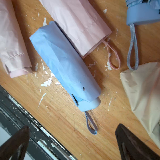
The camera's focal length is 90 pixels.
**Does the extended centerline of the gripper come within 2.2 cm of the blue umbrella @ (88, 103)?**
no

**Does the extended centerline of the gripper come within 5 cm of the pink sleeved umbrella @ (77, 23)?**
no

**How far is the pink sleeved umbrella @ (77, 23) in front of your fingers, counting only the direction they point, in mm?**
115 mm

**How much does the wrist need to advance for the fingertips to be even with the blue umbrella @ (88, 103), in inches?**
2.5 in

